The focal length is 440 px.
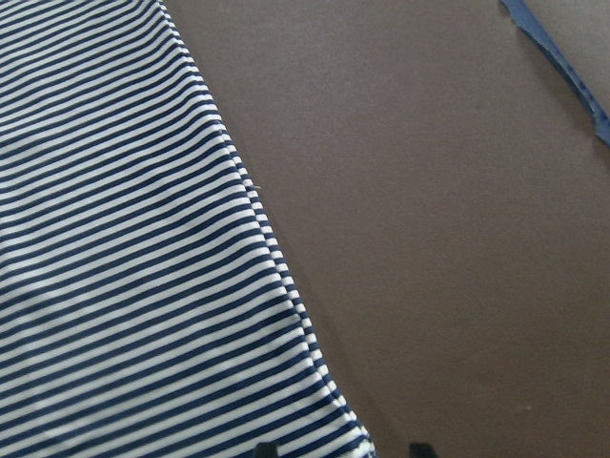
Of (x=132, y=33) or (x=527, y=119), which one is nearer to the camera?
(x=527, y=119)

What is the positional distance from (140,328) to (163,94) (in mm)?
114

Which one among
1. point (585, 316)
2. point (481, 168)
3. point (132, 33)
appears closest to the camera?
point (585, 316)

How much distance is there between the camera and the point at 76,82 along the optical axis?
22.9 centimetres

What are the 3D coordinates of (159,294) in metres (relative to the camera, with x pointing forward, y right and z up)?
(0.191, -0.064, -0.029)

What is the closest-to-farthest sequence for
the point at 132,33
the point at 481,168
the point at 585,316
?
1. the point at 585,316
2. the point at 481,168
3. the point at 132,33

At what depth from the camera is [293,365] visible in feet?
0.572

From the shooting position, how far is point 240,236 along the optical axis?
190 mm

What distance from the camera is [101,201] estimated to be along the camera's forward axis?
20.7 centimetres

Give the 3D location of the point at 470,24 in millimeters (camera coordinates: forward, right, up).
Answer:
(216, 81, 100)

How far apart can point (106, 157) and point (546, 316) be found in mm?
208

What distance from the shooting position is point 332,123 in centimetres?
20.9

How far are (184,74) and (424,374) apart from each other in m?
0.177

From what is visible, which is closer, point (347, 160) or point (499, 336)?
point (499, 336)

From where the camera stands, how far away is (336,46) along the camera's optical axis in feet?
0.725

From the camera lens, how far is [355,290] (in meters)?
0.186

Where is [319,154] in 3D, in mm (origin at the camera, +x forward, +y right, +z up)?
(205, 6, 34)

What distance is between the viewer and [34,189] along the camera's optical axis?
21.3 centimetres

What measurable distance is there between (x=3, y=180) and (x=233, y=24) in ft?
0.458

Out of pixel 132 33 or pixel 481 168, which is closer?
pixel 481 168

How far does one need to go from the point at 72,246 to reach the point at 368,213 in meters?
0.136

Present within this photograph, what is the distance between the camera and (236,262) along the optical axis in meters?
0.190

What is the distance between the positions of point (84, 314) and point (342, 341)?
0.370 feet
